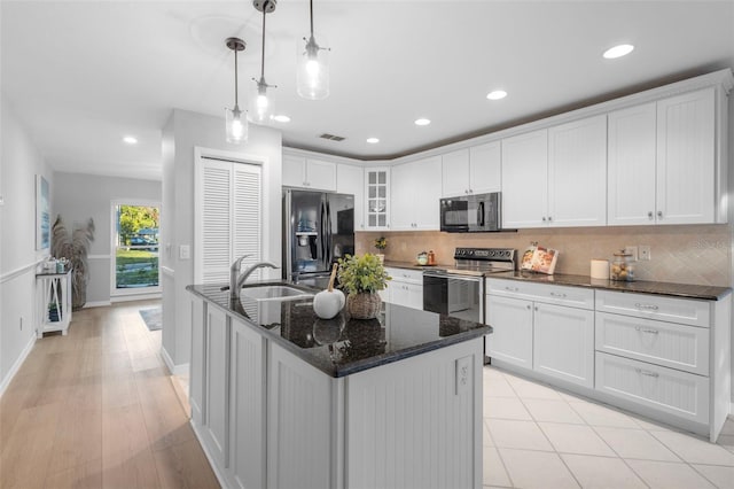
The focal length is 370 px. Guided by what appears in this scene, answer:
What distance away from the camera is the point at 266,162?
3871mm

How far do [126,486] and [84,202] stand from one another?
6.50m

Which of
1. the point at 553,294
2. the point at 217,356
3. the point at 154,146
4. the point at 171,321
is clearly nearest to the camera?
the point at 217,356

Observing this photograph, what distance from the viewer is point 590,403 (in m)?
2.83

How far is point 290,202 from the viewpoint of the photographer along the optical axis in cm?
406

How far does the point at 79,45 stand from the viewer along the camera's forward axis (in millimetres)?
2279

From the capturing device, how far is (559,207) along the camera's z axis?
3.33 m

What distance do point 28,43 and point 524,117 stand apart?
3.83 meters

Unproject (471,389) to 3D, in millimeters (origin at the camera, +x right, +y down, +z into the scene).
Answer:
(405, 560, 1440)

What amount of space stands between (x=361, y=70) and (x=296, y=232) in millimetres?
1989

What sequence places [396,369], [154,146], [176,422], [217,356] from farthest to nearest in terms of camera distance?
1. [154,146]
2. [176,422]
3. [217,356]
4. [396,369]

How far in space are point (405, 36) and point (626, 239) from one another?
249cm

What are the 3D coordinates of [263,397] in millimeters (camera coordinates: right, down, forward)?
(-409, 604, 1473)

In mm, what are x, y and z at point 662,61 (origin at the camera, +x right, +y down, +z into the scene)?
(1939, -1201, 2451)

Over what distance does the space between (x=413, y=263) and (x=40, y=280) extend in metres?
4.72

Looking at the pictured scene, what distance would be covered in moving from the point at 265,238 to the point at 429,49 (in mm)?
2398

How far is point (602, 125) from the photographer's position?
303cm

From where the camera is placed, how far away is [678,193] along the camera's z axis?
264cm

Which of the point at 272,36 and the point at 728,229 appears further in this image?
the point at 728,229

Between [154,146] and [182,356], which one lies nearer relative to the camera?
[182,356]

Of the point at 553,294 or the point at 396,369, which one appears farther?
the point at 553,294

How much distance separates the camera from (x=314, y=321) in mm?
1555

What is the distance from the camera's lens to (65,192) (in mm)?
6566
